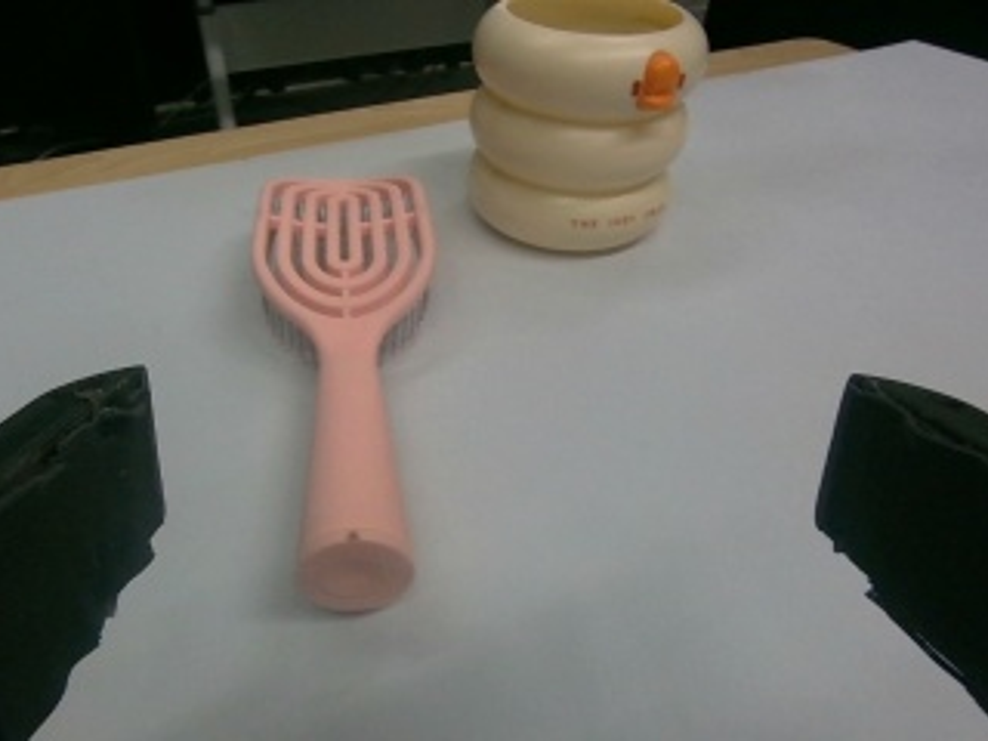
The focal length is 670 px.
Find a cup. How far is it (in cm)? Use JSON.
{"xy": [591, 66], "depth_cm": 26.6}
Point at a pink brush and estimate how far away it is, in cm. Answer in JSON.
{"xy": [341, 236], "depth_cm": 28.0}
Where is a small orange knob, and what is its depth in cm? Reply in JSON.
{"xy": [656, 91], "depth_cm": 26.8}
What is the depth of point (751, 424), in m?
0.244
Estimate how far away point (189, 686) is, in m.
0.173
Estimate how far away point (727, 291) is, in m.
0.306
